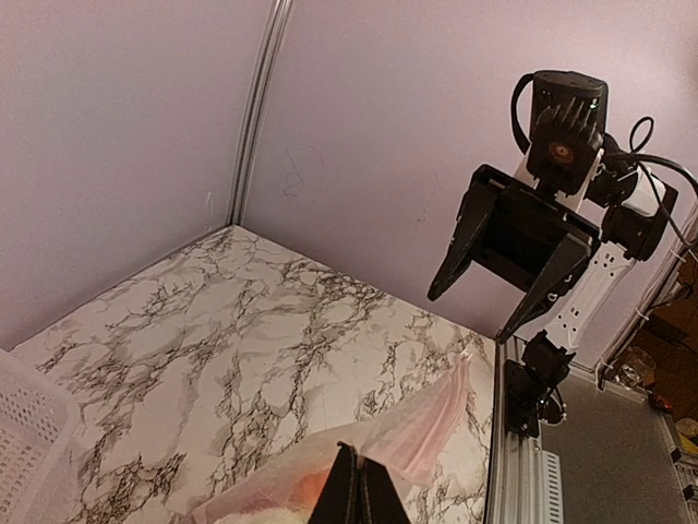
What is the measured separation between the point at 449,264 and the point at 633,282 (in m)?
0.746

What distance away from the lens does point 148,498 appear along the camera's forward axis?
31.1 centimetres

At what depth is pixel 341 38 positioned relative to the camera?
68.8cm

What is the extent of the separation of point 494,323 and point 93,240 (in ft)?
2.794

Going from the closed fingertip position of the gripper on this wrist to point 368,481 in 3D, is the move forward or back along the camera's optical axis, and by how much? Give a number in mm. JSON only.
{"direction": "back", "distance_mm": 20}

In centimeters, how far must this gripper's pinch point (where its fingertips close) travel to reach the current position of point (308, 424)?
42.1

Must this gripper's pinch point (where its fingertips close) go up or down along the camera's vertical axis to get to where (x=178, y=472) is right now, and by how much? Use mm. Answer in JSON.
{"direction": "down", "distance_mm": 185}

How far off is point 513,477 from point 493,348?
1.100 ft

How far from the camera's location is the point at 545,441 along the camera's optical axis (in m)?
0.548

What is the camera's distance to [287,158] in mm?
836

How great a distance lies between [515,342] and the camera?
813 millimetres

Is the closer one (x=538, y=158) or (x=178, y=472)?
(x=538, y=158)

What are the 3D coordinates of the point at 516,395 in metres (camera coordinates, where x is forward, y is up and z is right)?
(0.617, -0.236, 0.300)

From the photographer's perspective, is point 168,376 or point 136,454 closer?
point 136,454

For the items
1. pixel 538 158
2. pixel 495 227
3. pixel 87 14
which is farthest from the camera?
pixel 87 14

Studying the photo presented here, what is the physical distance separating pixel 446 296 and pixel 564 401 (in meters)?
0.361

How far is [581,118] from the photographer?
15.5cm

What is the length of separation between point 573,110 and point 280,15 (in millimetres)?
776

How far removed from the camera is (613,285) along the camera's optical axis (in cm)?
47.3

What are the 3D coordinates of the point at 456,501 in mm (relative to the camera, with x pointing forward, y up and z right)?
(418, -314, 136)

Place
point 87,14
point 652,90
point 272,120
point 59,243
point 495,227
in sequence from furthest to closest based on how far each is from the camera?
1. point 272,120
2. point 652,90
3. point 59,243
4. point 87,14
5. point 495,227

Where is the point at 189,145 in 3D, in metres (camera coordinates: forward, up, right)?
(0.660, 0.248, -0.335)

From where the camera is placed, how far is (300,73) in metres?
0.747

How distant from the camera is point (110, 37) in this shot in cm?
37.7

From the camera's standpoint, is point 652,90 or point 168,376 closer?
point 168,376

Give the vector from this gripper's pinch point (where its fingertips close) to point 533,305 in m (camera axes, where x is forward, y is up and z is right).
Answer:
(0.100, 0.033, 0.100)

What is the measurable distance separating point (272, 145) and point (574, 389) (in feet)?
2.970
